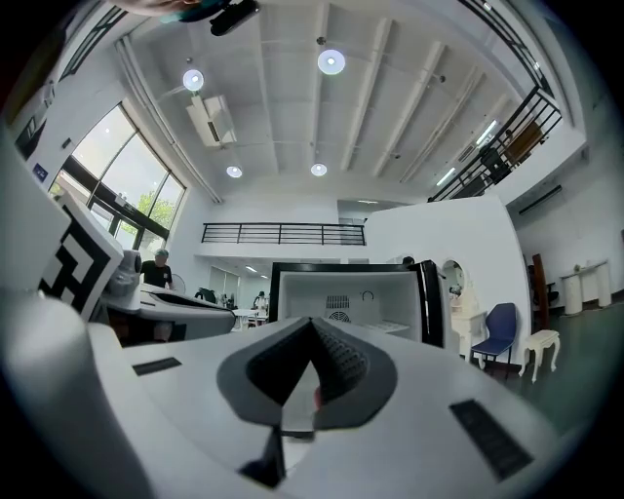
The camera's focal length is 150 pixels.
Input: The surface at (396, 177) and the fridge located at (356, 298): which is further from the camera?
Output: surface at (396, 177)
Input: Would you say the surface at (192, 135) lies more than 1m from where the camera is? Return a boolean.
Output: True
